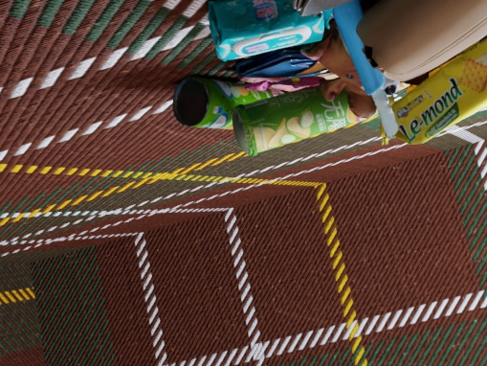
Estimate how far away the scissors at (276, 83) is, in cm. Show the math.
Edges: (240, 82), (322, 80)
Real size across the view: about 11.0 cm
Size in the image = sqrt((322 - 240)^2 + (82 - 80)^2) = 82 px
Focal length: about 880 px
Depth = focal length * real size / size in the image = 880 * 11.0 / 82 = 118.0 cm
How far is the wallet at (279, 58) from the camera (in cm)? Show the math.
Edges: (235, 71), (318, 56)
Real size across the view: about 11.4 cm
Size in the image = sqrt((318 - 235)^2 + (71 - 56)^2) = 84 px
Depth = focal length * real size / size in the image = 880 * 11.4 / 84 = 119.4 cm
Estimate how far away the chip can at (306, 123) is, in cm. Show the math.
Edges: (236, 141), (376, 113)
Real size across the view: about 19.5 cm
Size in the image = sqrt((376 - 236)^2 + (141 - 113)^2) = 143 px
Depth = focal length * real size / size in the image = 880 * 19.5 / 143 = 120.0 cm
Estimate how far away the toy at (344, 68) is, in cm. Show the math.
Edges: (326, 30), (423, 81)
Real size across the view: about 13.5 cm
Size in the image = sqrt((423 - 326)^2 + (81 - 30)^2) = 110 px
Depth = focal length * real size / size in the image = 880 * 13.5 / 110 = 108.0 cm
